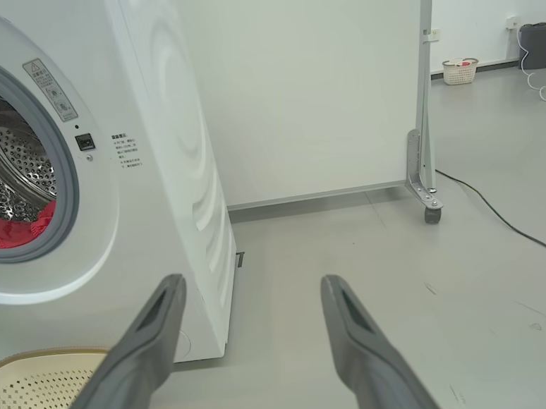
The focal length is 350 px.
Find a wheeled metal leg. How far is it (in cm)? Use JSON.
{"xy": [432, 203], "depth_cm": 89.7}
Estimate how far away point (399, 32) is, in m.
0.83
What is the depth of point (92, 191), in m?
0.48
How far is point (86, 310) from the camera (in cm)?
58.4
